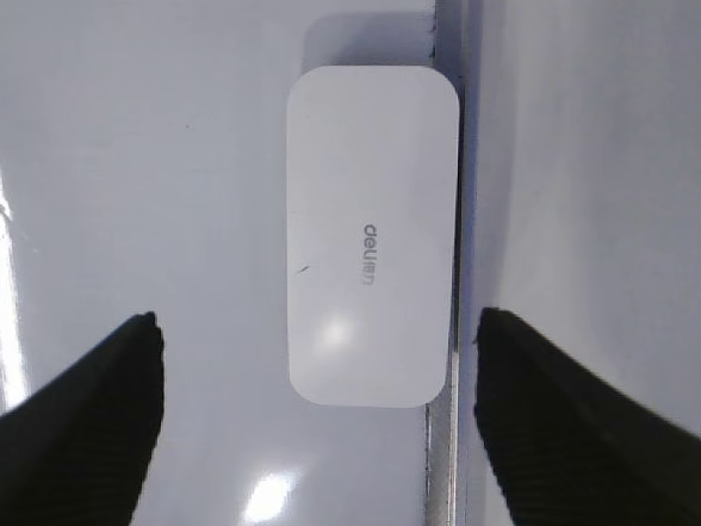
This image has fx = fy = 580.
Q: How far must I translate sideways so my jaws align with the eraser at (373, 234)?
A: 0.022 m to the right
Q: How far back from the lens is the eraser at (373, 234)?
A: around 0.209 m
